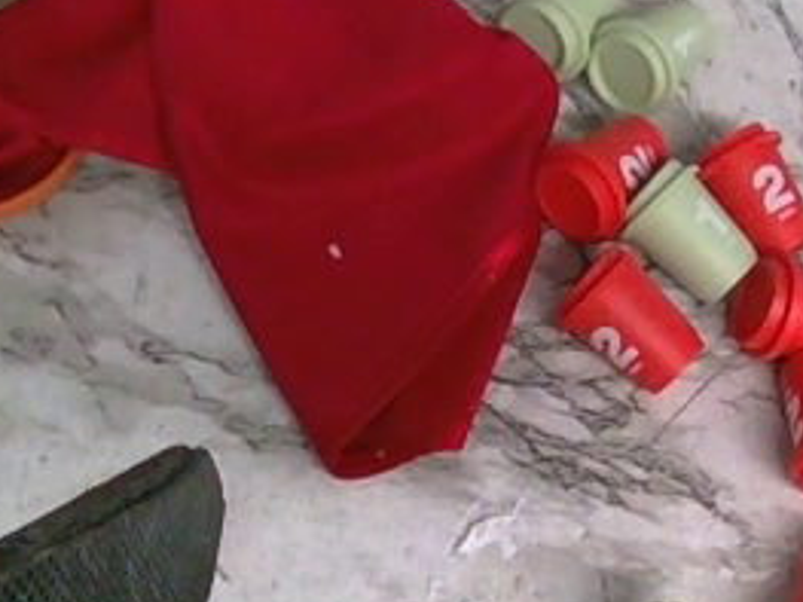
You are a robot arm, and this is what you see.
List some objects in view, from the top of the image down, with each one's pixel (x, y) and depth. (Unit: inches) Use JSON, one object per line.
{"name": "light green cup", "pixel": [639, 62], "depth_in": 16.4}
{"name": "red cup", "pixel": [587, 187], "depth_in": 15.2}
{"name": "light green cup", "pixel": [676, 221], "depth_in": 15.3}
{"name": "red cup", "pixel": [627, 319], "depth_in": 14.6}

